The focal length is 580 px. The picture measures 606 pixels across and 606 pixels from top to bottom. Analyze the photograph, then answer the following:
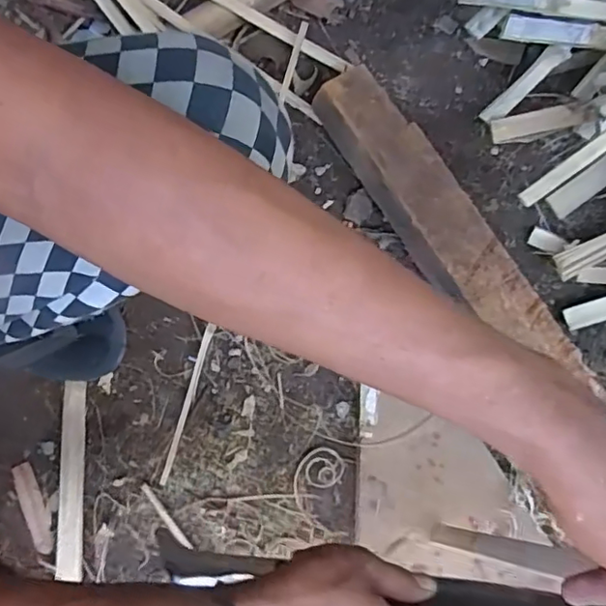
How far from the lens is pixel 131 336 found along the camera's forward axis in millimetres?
604

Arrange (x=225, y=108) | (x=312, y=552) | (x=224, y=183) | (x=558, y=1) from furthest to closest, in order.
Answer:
1. (x=558, y=1)
2. (x=312, y=552)
3. (x=225, y=108)
4. (x=224, y=183)

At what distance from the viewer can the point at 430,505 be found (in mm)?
612

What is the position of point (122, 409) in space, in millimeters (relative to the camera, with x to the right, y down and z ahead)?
(-192, 108, 595)

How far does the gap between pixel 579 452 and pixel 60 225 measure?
0.801 ft

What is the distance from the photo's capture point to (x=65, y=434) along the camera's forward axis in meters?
0.58

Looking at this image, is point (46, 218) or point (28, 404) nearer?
point (46, 218)

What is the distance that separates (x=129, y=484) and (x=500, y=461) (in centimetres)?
37.6

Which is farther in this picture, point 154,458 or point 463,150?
point 463,150

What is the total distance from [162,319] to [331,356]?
379mm

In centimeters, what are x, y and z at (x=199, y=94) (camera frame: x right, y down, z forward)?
(-5.3, -10.6, 27.5)

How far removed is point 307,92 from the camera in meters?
0.64

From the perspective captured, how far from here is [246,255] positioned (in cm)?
23.2

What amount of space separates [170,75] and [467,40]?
20.11 inches

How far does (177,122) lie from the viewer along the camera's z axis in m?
0.24

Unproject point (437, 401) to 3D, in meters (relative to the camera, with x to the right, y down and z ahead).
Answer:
(0.056, 0.041, 0.271)

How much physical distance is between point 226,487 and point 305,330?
400 millimetres

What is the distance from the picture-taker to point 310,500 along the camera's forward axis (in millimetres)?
612

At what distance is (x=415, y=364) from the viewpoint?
0.26 m

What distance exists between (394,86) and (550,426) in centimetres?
48.7

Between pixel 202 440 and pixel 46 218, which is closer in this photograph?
pixel 46 218

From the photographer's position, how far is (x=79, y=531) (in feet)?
1.90

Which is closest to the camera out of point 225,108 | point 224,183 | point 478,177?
point 224,183
